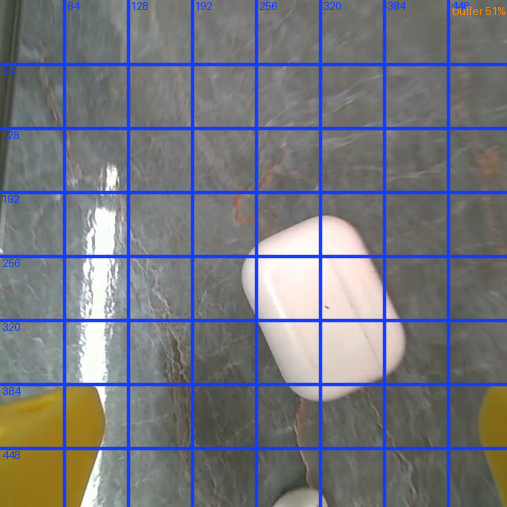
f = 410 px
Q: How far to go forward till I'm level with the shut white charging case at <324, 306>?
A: ~4.8 centimetres
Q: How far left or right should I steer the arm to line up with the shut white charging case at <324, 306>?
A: 1.1 centimetres right
